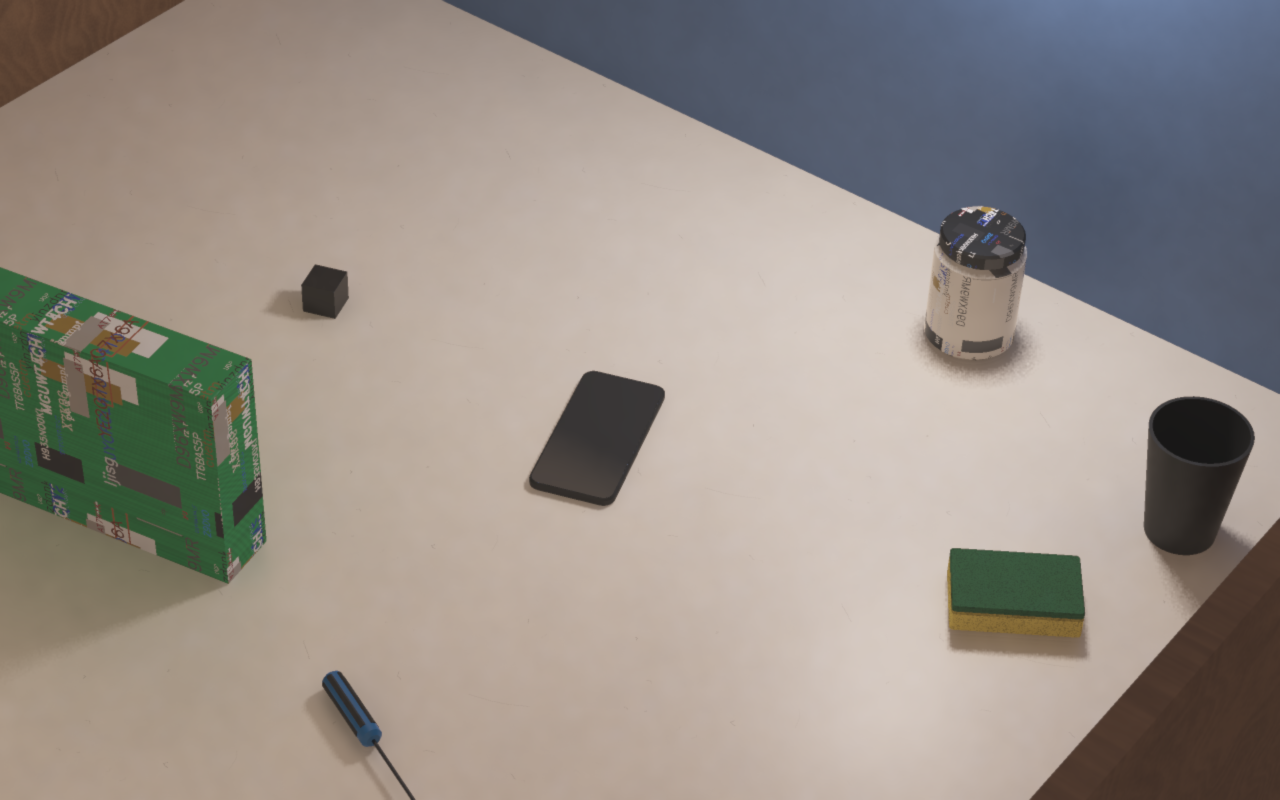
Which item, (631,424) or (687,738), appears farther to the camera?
(631,424)

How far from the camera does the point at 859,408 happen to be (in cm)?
226.2

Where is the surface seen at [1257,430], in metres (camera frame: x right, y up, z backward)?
(0.511, -0.025, -2.256)

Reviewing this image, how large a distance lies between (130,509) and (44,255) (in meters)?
0.386

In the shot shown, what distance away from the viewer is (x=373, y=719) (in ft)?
6.473

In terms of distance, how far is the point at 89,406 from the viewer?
2.033 meters

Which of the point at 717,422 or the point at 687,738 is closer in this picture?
the point at 687,738

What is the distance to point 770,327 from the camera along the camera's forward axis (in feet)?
7.671

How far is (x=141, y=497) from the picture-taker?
2070mm

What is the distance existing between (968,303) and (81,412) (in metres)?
0.732

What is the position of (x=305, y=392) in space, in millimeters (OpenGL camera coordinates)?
(-277, 6, -2256)

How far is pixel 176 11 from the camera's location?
8.788ft

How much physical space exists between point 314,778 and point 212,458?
24.8 cm

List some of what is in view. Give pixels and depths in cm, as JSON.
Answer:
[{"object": "cube", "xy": [325, 291], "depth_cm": 231.2}, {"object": "sponge", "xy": [1015, 592], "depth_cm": 206.7}]

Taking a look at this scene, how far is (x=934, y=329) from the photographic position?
7.571 feet

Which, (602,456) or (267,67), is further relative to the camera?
(267,67)

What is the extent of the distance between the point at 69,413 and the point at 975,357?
75.7cm

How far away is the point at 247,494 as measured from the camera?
2.064 metres
